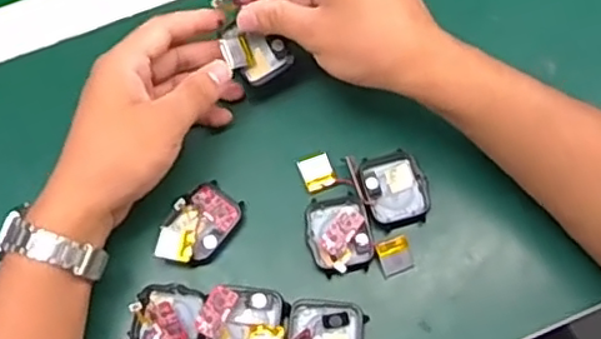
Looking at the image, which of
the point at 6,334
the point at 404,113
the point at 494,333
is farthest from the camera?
the point at 404,113

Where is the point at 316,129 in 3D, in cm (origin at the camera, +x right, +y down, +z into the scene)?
(1.0, -2.6, 45.6)

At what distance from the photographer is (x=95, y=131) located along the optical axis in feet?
1.241

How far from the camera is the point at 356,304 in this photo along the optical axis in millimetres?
419

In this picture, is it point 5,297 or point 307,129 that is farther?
point 307,129

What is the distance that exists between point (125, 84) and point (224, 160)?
8.9 centimetres

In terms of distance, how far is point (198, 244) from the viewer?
16.62 inches

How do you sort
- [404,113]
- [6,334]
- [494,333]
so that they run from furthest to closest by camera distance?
[404,113] → [494,333] → [6,334]

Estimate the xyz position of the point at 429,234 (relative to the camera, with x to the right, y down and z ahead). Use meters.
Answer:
(0.079, 0.040, 0.433)

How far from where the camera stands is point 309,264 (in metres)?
0.430

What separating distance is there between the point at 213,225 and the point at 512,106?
0.612ft

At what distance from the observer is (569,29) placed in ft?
1.571

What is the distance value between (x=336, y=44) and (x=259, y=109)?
0.290 ft

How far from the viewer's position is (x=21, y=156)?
1.647 feet

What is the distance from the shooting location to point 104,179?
37.7 centimetres

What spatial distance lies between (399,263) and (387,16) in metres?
0.144

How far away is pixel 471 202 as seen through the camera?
0.433 m

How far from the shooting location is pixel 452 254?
42.9 cm

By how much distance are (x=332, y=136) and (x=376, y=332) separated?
124 mm

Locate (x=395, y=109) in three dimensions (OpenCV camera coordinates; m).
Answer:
(0.060, -0.038, 0.452)

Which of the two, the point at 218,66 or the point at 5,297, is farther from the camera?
the point at 218,66

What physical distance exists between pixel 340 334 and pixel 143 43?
0.666 ft
